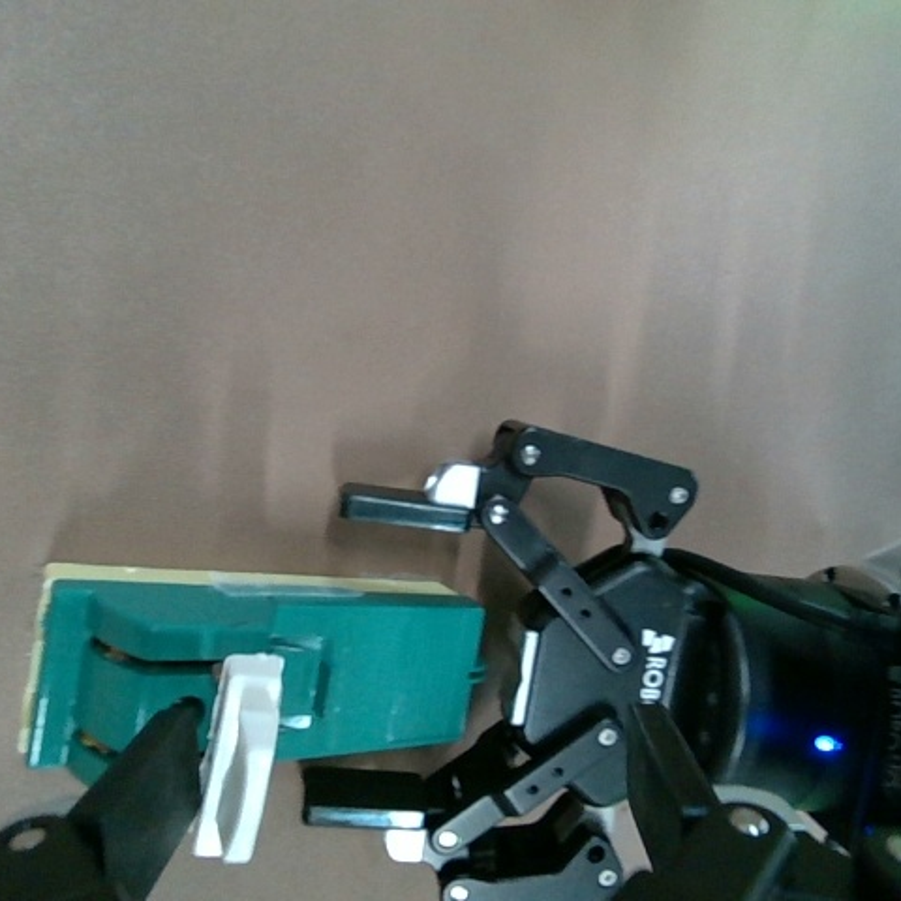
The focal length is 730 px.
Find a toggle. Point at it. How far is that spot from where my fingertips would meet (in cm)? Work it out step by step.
Where the fingertips would meet: at (414, 718), depth ≈ 16.4 cm
Toggle: at (243, 749), depth ≈ 13.3 cm
Ahead = object depth − fingertip depth = 13.3 − 16.4 = -3.1 cm
Right of the fingertips ≈ -3.0 cm
Down from the fingertips ≈ -0.5 cm
Straight-line distance = √(ahead² + right² + down²) = √((-3.1)² + (-3.0)² + (-0.5)²) = 4.3 cm
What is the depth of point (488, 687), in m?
0.27
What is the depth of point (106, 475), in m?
0.19
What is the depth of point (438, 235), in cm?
23.5
